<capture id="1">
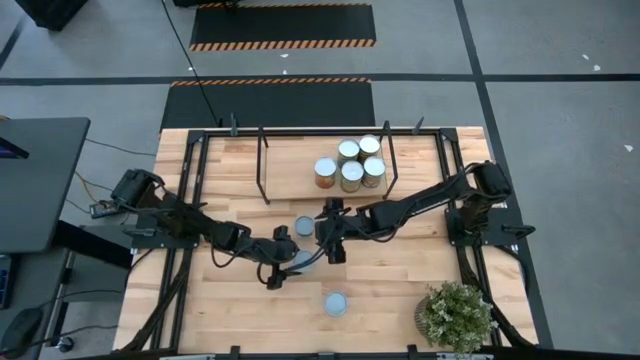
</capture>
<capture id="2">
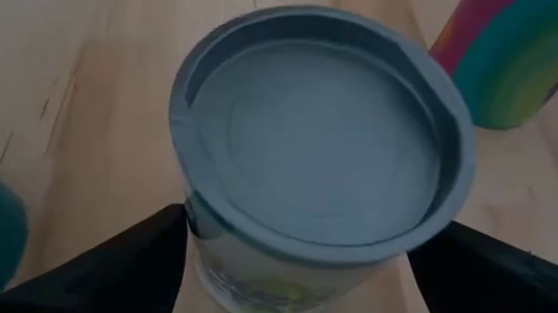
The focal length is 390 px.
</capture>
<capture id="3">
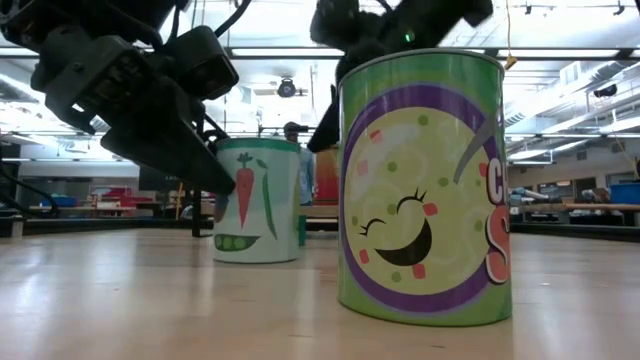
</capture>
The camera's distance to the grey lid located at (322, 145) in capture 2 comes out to 3.3 inches.
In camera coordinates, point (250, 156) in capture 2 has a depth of 3.2 inches.
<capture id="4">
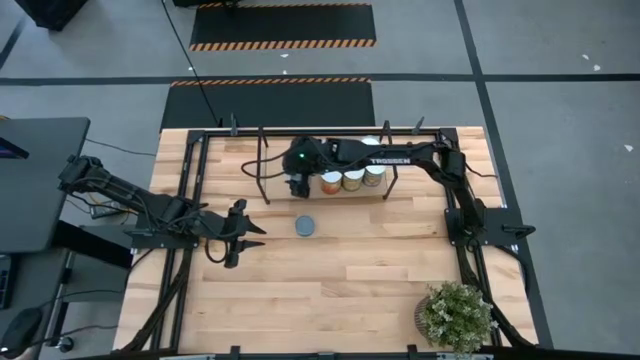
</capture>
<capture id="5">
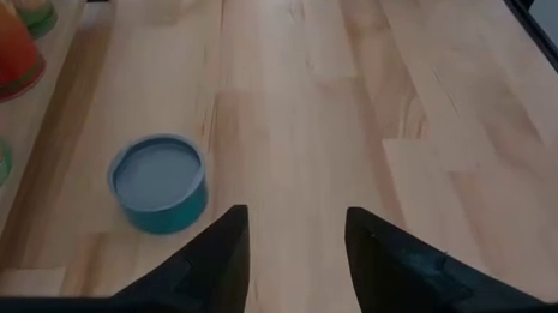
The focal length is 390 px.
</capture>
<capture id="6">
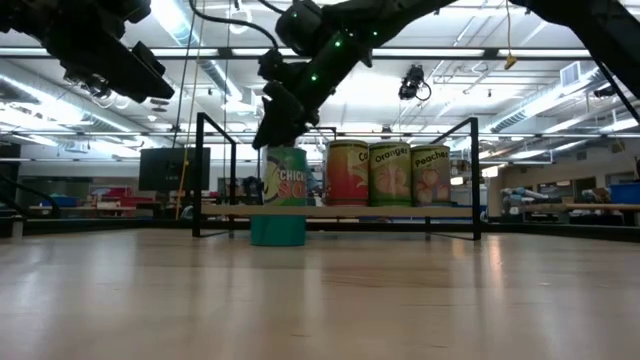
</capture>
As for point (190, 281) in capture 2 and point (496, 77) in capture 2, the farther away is point (496, 77) in capture 2.
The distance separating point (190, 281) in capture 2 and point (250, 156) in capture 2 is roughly 3.0 inches.
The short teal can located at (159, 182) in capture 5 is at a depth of 10.1 inches.
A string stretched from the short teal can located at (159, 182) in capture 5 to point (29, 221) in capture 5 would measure 3.8 inches.
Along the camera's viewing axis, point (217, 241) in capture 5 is 3.2 inches out.
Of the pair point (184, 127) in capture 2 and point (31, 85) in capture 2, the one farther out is point (31, 85) in capture 2.
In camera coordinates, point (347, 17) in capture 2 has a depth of 3.7 inches.
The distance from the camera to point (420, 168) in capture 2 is 3.2 inches.
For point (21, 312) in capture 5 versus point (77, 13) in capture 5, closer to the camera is point (21, 312) in capture 5.
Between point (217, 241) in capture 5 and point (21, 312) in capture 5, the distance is 1.9 inches.
